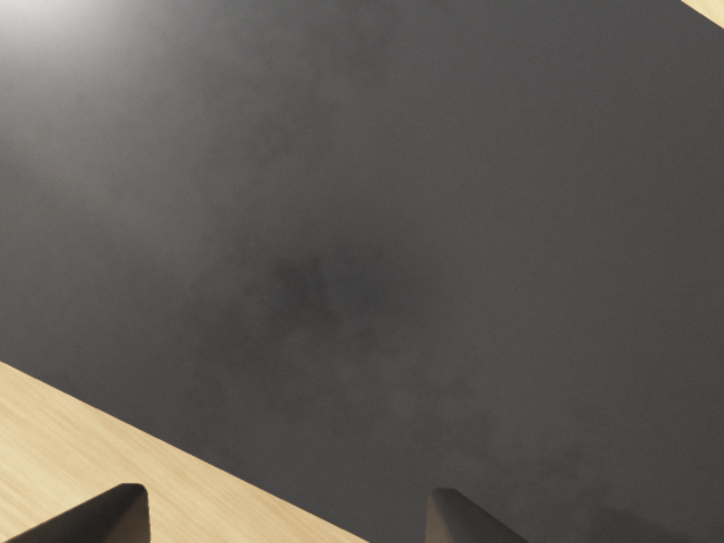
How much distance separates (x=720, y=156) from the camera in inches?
7.03

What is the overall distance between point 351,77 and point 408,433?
0.417ft

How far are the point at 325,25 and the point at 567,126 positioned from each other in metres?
0.085

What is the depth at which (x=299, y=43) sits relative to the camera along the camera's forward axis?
6.63 inches

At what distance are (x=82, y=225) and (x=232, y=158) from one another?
5.7 cm

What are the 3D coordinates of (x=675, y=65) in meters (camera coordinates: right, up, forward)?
(0.101, 0.066, 0.172)

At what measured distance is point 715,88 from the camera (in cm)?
17.4

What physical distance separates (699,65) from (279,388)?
0.580 feet

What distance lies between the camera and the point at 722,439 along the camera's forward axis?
0.656 feet

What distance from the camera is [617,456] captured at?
0.201 meters

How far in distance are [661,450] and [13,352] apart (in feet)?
0.786

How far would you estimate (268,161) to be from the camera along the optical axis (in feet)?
0.576

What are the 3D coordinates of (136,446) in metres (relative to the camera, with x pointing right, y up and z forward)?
(-0.084, -0.065, 0.196)

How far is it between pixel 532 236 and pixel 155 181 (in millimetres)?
129

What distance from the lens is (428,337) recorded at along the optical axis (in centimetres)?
18.9

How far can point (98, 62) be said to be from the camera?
0.551 feet

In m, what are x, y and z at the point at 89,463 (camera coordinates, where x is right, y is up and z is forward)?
(-0.102, -0.072, 0.197)

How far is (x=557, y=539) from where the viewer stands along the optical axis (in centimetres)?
20.7
